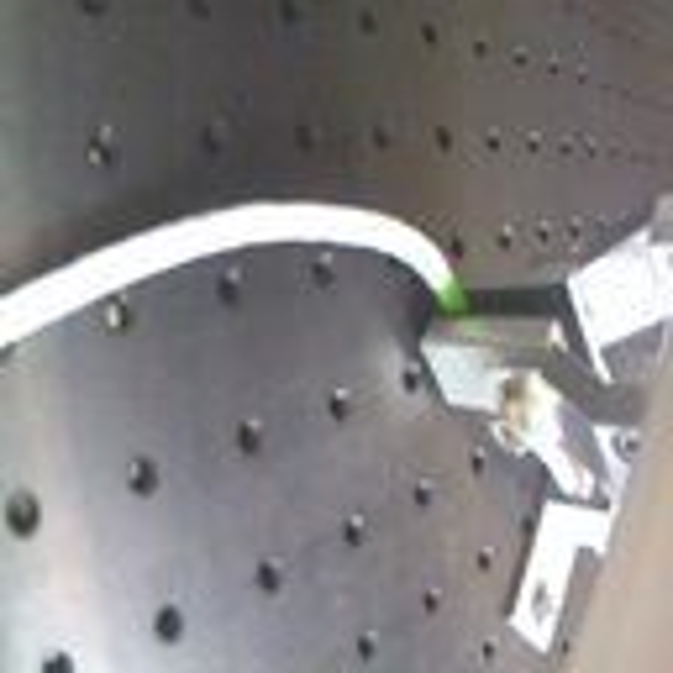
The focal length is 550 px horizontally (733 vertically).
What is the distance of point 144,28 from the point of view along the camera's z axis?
10.4 cm

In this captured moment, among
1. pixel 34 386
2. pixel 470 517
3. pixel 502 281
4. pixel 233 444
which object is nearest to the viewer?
pixel 34 386

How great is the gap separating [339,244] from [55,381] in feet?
0.228

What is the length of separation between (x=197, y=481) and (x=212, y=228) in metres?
0.039

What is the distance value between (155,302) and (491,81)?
0.412 ft

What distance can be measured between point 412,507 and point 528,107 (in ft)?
0.379

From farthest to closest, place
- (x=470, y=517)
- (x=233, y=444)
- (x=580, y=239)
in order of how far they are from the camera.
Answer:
(x=580, y=239) → (x=470, y=517) → (x=233, y=444)

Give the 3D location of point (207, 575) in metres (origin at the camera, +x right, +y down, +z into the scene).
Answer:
(-0.026, 0.038, 0.110)

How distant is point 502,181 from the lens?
0.567 ft

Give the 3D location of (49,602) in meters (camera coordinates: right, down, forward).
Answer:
(-0.053, 0.037, 0.090)

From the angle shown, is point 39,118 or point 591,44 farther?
point 591,44

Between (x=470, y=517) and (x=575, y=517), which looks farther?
(x=575, y=517)

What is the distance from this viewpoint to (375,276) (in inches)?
5.48

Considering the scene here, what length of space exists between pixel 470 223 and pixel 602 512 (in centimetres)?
8.3

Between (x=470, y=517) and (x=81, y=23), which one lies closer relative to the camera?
(x=81, y=23)

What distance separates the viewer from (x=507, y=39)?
7.06 inches

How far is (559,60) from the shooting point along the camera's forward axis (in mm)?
202

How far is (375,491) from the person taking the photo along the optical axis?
13.7cm

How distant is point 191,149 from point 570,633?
193 millimetres

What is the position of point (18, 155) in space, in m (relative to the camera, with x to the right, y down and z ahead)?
(-0.058, -0.025, 0.089)

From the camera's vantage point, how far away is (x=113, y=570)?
0.322ft

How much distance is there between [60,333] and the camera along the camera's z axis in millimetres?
94

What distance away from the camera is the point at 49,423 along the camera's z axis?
9.2 centimetres
